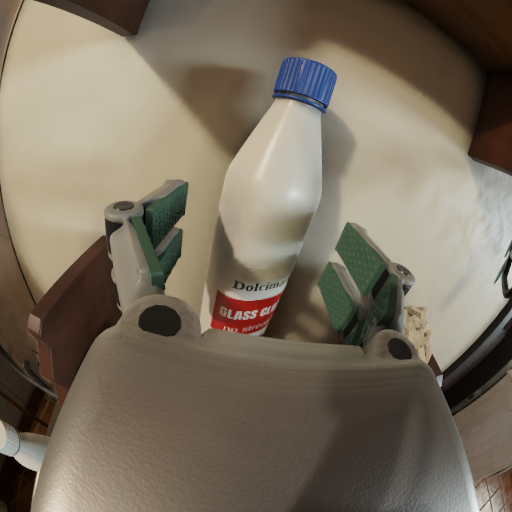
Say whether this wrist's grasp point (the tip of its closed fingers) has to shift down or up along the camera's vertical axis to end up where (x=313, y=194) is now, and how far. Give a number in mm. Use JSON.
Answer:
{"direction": "up", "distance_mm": 28}

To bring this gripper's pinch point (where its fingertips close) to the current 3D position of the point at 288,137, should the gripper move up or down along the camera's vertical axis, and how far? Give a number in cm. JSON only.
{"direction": "up", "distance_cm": 5.4}

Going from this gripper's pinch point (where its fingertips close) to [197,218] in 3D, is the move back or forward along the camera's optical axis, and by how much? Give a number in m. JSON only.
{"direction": "forward", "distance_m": 0.056}

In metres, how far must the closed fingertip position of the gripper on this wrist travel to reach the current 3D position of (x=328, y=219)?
0.086

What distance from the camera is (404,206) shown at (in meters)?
0.175

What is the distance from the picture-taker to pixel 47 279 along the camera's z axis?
0.228 metres

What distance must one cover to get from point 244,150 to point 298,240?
63mm

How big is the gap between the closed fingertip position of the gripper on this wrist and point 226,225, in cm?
2.3

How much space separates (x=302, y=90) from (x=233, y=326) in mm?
161

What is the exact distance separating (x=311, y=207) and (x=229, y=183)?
4.9 cm

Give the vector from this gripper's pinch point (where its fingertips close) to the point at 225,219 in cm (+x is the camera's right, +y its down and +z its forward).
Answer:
(-2.1, -1.5, 0.0)

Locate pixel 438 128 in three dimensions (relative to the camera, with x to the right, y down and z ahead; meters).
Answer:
(0.167, -0.116, 0.132)

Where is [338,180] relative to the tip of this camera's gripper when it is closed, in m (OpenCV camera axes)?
(0.064, -0.055, 0.037)

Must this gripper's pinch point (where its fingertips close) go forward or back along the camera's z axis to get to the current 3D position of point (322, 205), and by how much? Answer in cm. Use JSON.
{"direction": "forward", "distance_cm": 5.0}

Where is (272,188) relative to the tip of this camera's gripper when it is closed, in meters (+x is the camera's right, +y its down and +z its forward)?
(0.005, -0.027, -0.020)

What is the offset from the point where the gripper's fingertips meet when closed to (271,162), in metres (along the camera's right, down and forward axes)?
(0.005, -0.040, -0.024)

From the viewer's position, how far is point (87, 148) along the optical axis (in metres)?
0.145

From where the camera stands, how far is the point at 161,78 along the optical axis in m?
0.121

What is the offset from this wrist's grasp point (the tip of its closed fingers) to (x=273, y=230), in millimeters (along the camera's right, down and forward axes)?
(7, -7, -7)

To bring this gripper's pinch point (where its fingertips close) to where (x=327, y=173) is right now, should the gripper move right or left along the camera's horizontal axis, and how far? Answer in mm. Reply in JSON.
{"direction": "right", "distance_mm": 54}
